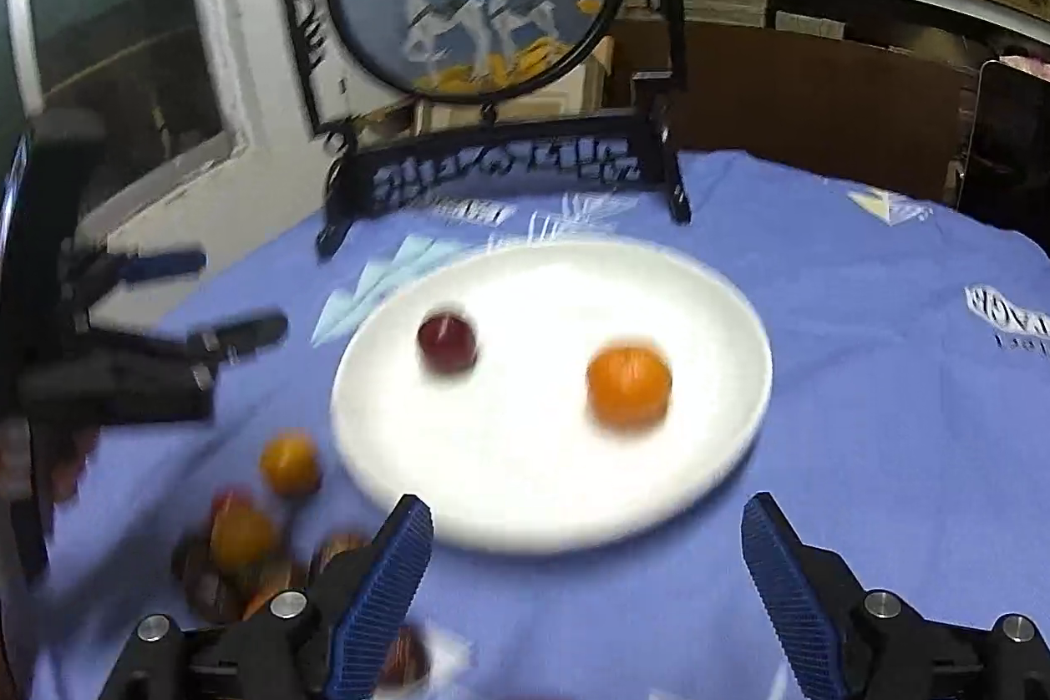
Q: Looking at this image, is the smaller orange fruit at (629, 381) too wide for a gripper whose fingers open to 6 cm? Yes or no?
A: No
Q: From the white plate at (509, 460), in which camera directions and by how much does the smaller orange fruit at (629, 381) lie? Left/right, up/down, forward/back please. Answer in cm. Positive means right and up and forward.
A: [+6.3, +4.3, -1.1]
